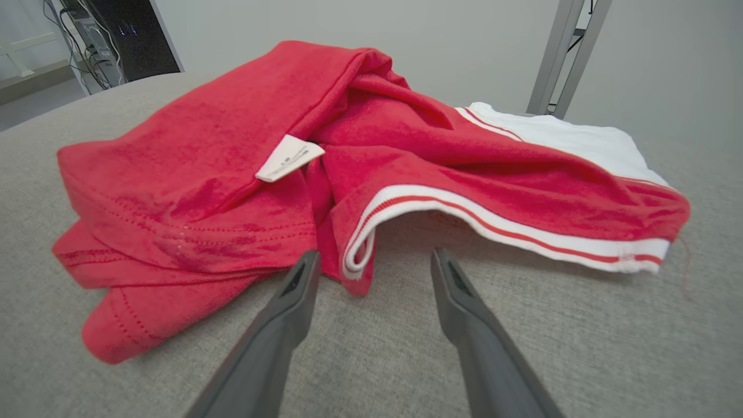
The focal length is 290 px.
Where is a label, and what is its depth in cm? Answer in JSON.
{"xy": [295, 151], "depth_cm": 12.8}
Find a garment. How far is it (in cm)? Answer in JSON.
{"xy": [187, 230], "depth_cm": 11.7}
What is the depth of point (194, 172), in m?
0.133
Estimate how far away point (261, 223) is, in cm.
12.3
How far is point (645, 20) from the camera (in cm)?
38.6
